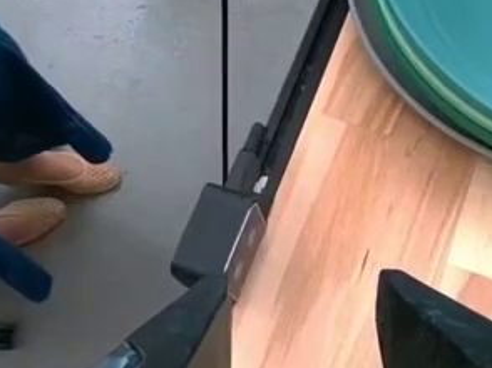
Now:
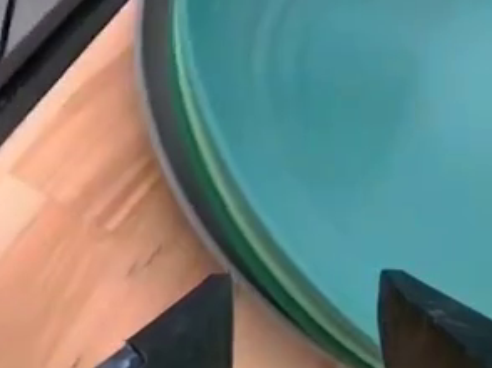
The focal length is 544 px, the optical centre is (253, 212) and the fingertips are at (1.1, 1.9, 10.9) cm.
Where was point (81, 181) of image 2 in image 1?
[362, 111]
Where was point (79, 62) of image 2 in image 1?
[338, 43]
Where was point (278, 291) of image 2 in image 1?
out of view
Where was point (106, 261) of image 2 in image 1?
[390, 152]
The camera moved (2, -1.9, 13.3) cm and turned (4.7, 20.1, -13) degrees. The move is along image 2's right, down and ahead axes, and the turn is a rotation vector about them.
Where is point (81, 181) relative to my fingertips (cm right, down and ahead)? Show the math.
Same point in image 1: (362, 111)
Lens distortion: small
Corrected for the turn = (362, 111) rotated by (-4.7, -20.1, 13) degrees = (185, 163)
Parallax in x = 185 - 81 = 104 px
Pixels from centre = 185 - 253 = -68 px
Depth = (focal length * move right - pixels from centre * move ahead) / parallax = (544 * 2 - (-68) * 13.3) / 104 = (1088 - (-904.4)) / 104 = 1992.4 / 104 = 19.2 cm
Right of the camera = (x - centre x) * depth / focal length = (81 - 253) * 19.2 / 544 = -6.1 cm
Down from the camera = (y - centre y) * depth / focal length = (181 - 212) * 19.2 / 544 = -1.1 cm
From the fingertips = (right, down, depth) - fingertips = (-6.1, -1.1, 19.2) - (1.1, 1.9, 10.9) = (-7.2, -3.0, 8.3) cm
Would closing now pinch that exact spot? no
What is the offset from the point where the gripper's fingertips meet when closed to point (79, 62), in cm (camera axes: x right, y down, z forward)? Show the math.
Same point in image 1: (338, 43)
Lens distortion: small
Corrected for the turn = (338, 43) rotated by (-4.7, -20.1, 13) degrees = (177, 93)
Parallax in x = 177 - 79 = 98 px
Pixels from centre = 177 - 253 = -76 px
Depth = (focal length * move right - pixels from centre * move ahead) / parallax = (544 * 2 - (-76) * 13.3) / 98 = (1088 - (-1010.8)) / 98 = 2098.8 / 98 = 21.4 cm
Right of the camera = (x - centre x) * depth / focal length = (79 - 253) * 21.4 / 544 = -6.8 cm
Down from the camera = (y - centre y) * depth / focal length = (62 - 212) * 21.4 / 544 = -5.9 cm
From the fingertips = (right, down, depth) - fingertips = (-6.8, -5.9, 21.4) - (1.1, 1.9, 10.9) = (-7.9, -7.8, 10.5) cm
Would closing now pinch that exact spot? no
